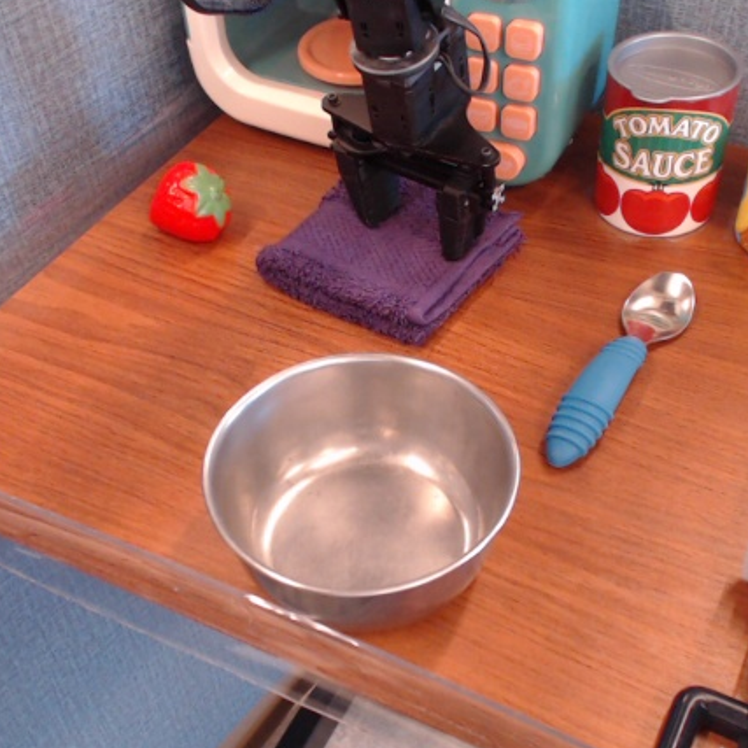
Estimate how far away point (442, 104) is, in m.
0.500
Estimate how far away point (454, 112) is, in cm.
51.1
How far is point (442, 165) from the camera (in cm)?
51.6
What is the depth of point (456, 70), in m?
0.498
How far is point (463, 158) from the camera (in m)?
0.489
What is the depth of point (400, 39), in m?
0.459
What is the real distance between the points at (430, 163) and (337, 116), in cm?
5.3
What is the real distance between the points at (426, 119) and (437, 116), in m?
0.008
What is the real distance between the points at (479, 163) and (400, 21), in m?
0.072
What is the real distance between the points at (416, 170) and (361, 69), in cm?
6.6
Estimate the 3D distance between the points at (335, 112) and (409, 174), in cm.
4.7
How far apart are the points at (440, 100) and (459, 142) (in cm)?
2.2
